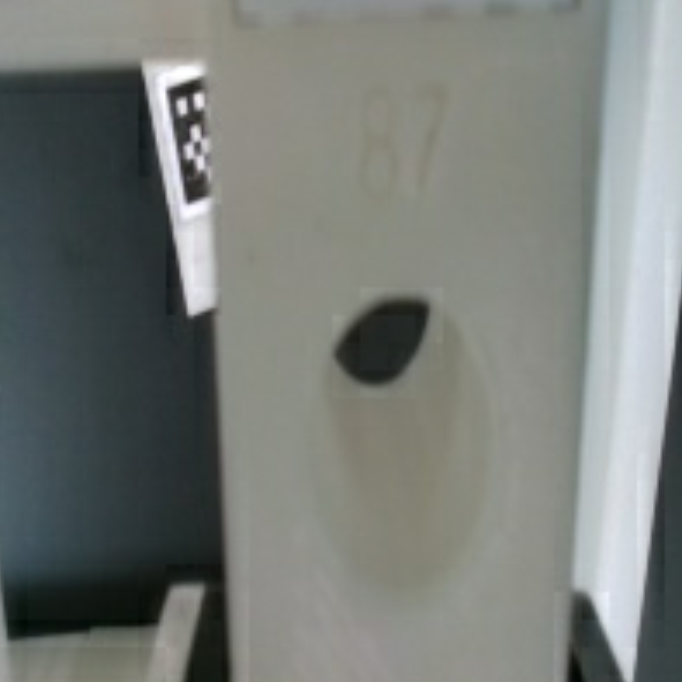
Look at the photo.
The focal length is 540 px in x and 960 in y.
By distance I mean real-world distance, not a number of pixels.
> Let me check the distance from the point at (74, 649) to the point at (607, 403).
0.215 m.
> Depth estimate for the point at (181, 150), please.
0.167 m.
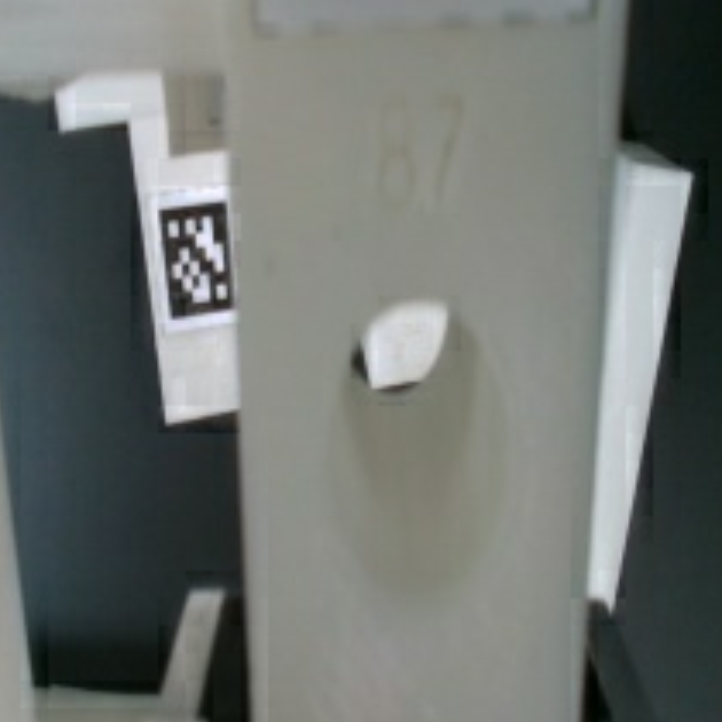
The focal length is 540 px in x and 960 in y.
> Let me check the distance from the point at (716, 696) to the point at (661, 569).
0.057 m.
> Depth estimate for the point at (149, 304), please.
0.203 m.
